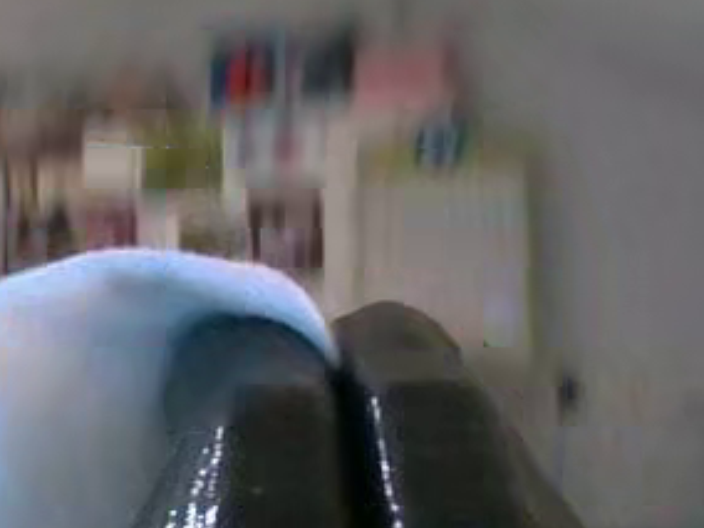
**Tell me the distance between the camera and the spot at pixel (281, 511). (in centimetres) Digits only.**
6.3

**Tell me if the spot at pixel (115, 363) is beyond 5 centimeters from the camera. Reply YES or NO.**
YES

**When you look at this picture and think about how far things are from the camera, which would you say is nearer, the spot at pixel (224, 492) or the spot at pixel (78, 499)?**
spot at pixel (224, 492)

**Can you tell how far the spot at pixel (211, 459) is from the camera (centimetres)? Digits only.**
6.6

